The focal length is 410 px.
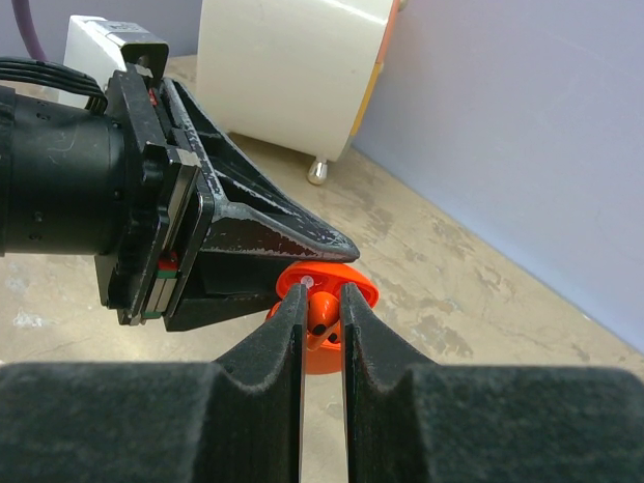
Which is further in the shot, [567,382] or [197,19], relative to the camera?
[197,19]

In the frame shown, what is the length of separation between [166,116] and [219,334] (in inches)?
8.26

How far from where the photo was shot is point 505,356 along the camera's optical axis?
1.362 ft

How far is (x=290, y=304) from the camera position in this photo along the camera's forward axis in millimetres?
119

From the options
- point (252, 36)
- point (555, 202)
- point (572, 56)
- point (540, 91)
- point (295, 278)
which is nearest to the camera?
point (295, 278)

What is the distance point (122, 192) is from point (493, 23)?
1.557 feet

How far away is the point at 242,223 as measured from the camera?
0.14m

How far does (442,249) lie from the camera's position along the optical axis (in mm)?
507

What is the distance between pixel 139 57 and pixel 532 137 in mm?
444

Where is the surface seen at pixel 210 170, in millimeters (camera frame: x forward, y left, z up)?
(148, 40, 26)

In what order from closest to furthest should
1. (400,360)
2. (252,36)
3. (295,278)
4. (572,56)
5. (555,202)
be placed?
(400,360) < (295,278) < (252,36) < (572,56) < (555,202)

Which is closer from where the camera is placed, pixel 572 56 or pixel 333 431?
pixel 333 431

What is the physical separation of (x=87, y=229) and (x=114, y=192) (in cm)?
1.7

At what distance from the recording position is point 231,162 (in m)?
0.19

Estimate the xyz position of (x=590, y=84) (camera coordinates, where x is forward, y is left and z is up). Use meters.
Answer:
(0.430, -0.287, 0.168)

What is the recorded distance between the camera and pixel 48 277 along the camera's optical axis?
0.33 meters

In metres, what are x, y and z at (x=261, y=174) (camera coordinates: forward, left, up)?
(0.192, 0.028, 0.031)

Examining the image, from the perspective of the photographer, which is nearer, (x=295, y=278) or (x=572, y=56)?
(x=295, y=278)

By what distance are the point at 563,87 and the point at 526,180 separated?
114mm

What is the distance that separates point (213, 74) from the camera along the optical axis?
1.330ft

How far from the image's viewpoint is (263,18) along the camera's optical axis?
367mm

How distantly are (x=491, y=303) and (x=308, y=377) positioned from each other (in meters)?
0.25

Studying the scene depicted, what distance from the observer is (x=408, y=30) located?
52.3 cm
